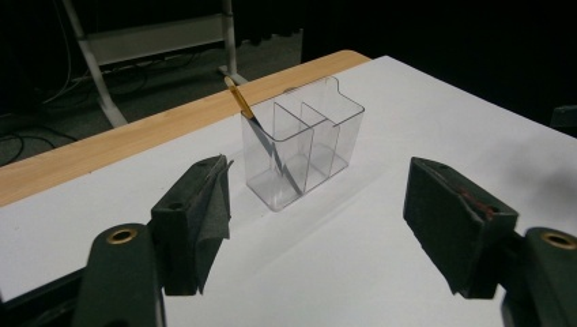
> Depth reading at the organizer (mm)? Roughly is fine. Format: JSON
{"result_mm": 291}
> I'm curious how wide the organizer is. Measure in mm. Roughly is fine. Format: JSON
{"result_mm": 146}
